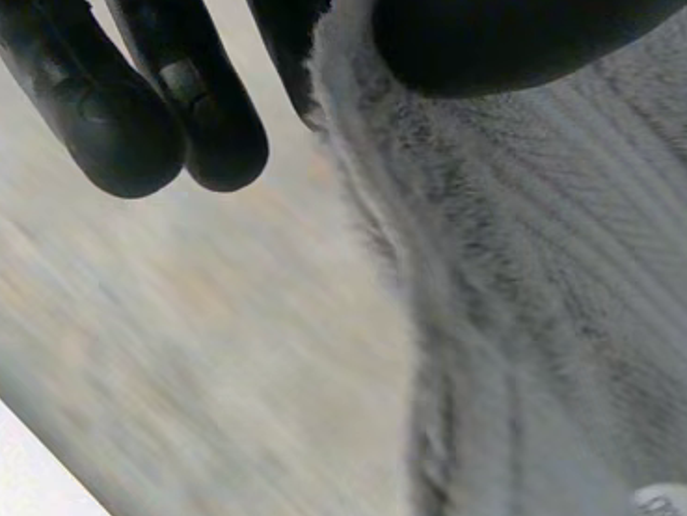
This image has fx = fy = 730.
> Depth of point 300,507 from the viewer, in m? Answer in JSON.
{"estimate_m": 0.577}
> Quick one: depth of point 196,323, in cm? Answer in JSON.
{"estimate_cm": 58.9}
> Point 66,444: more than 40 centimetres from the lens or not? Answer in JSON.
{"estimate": true}
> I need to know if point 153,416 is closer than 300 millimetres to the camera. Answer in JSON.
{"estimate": false}
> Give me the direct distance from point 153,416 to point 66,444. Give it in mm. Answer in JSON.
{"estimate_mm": 77}
